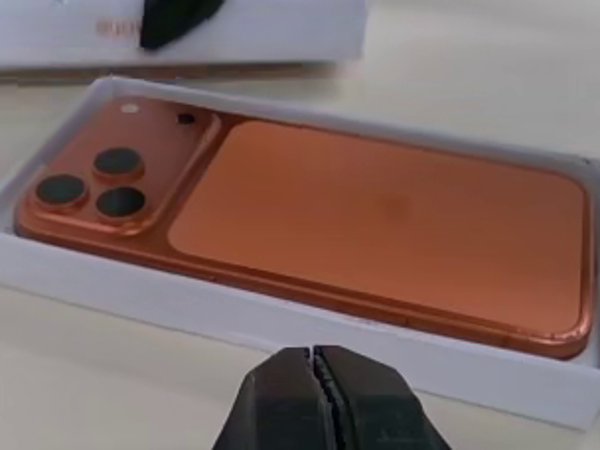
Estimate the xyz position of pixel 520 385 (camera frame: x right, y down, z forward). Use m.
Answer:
(0.054, 0.040, 0.193)

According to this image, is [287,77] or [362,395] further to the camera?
[287,77]

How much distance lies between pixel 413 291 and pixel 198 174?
0.076 meters

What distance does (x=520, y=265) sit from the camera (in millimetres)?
209

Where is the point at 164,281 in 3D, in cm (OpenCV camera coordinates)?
(-3.6, 1.5, 20.5)

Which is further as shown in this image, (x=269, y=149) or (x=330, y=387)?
(x=269, y=149)

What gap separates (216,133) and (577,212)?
0.363 ft

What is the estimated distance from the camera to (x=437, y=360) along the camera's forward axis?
0.639ft

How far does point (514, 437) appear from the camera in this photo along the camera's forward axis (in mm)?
196

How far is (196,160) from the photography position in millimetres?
240

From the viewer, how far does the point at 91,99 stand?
0.268 m

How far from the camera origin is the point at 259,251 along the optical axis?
8.19 inches

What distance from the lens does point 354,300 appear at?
19.6 centimetres

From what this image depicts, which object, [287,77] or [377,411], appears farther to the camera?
[287,77]

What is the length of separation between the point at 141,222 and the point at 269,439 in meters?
0.151

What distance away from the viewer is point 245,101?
267 millimetres

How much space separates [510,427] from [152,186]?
4.67 inches

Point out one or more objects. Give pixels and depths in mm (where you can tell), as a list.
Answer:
- white box [202, 322]: 212 mm
- white lid [4, 14]
